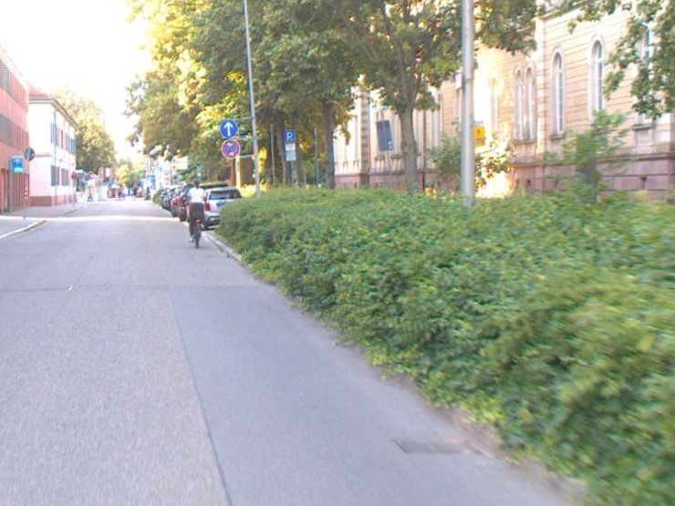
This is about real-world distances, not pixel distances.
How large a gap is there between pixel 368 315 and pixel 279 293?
7.70 metres

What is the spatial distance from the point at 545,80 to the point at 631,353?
59293mm

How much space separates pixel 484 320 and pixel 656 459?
13.2ft

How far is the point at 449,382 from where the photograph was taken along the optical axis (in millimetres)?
10775

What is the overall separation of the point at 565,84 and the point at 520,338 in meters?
55.1

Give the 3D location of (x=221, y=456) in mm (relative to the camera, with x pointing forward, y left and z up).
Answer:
(8787, 692, -1149)

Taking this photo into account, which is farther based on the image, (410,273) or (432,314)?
(410,273)

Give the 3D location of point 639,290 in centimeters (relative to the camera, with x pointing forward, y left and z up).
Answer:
(831, -164, -19)

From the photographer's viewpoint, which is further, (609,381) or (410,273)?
(410,273)

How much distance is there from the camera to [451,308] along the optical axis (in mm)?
11528

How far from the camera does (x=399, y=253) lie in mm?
14026

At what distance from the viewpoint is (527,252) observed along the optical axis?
12.0 m

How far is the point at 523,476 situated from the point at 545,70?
5874 centimetres

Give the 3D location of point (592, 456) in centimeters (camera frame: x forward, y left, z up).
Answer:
(782, -130, -99)

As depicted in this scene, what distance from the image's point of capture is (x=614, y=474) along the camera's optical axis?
24.2 ft

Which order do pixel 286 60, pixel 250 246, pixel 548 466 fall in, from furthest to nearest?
pixel 286 60
pixel 250 246
pixel 548 466

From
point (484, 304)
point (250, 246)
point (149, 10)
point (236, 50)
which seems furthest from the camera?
point (149, 10)

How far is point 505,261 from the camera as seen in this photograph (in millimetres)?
11566

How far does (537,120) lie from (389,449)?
5844cm

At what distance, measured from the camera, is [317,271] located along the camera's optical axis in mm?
17266

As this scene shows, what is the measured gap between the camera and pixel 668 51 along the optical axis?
1345 inches

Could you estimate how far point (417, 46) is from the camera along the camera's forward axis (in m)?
28.5

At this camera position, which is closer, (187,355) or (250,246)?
(187,355)
